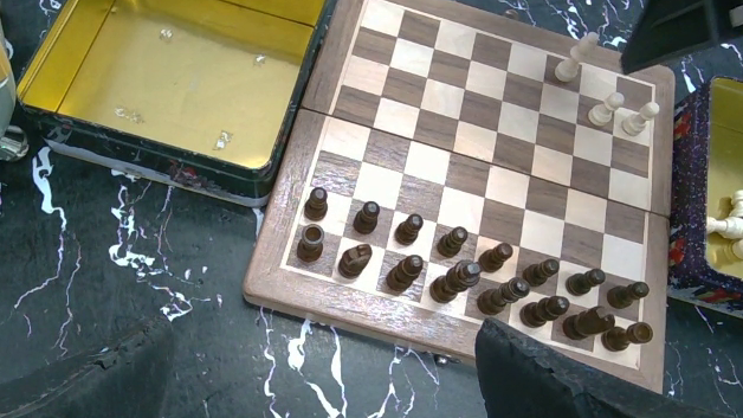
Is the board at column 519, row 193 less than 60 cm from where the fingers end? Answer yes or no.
yes
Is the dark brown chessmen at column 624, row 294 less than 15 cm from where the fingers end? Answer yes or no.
no
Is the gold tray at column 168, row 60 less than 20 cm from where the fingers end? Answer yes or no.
no
